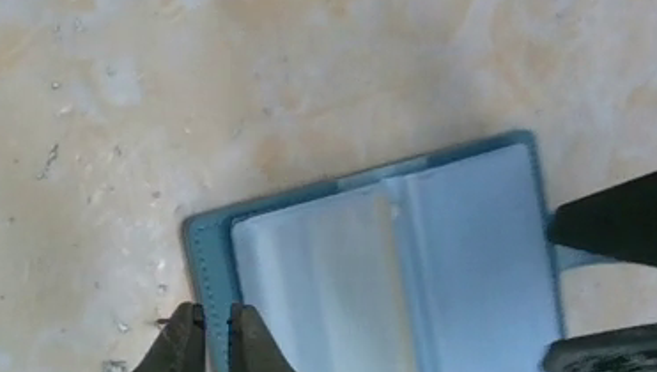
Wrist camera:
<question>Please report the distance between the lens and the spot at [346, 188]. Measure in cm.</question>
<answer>Approximately 26.6 cm</answer>
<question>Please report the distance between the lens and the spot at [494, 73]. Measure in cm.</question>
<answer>Approximately 31.5 cm</answer>
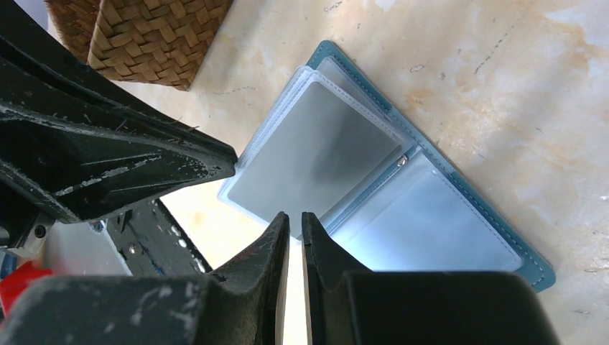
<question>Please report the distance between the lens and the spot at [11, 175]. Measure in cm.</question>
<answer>Approximately 12.2 cm</answer>
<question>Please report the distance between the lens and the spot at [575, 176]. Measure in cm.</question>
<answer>Approximately 11.7 cm</answer>
